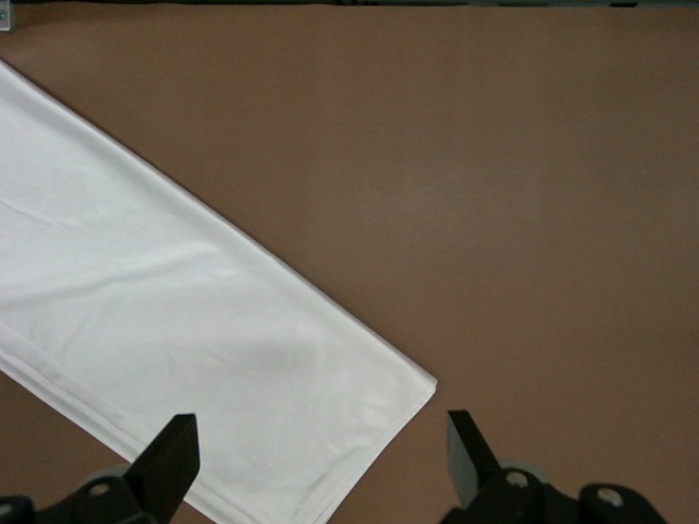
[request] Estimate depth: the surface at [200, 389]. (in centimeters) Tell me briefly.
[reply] Estimated at 54.6cm.
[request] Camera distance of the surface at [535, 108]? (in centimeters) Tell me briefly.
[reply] It's about 51.9cm away.
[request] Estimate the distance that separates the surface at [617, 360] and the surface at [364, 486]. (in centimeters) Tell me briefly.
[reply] roughly 36.3cm
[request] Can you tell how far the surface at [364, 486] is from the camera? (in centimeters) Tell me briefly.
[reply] The depth is 55.6cm.
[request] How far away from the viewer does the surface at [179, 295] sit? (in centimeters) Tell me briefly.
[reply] Around 54.0cm.
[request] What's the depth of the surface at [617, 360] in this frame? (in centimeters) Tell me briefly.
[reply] That's 52.7cm.
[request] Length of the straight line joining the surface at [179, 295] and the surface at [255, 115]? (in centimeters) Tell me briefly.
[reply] roughly 24.9cm
